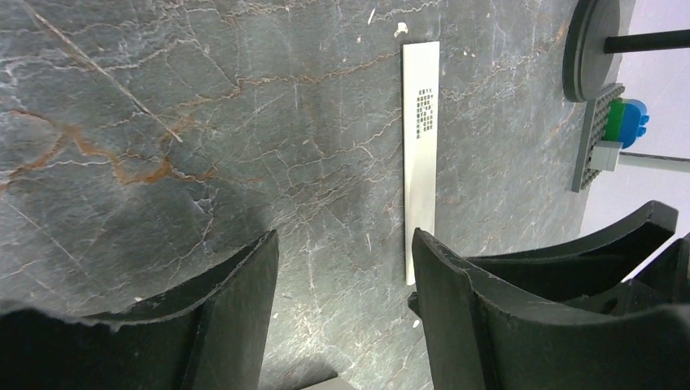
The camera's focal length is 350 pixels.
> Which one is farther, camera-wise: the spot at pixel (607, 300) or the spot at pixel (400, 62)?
the spot at pixel (400, 62)
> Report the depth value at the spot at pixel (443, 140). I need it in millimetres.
230 millimetres
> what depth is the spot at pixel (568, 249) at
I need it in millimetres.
177 millimetres
